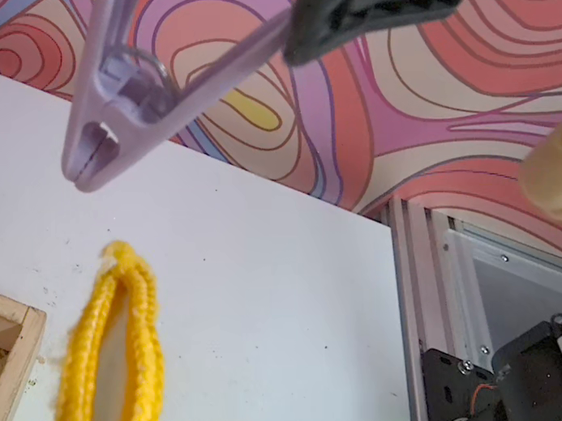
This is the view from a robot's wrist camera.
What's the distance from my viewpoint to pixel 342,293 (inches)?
24.1 inches
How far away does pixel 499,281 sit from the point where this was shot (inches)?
29.1 inches
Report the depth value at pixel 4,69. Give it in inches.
25.7 inches
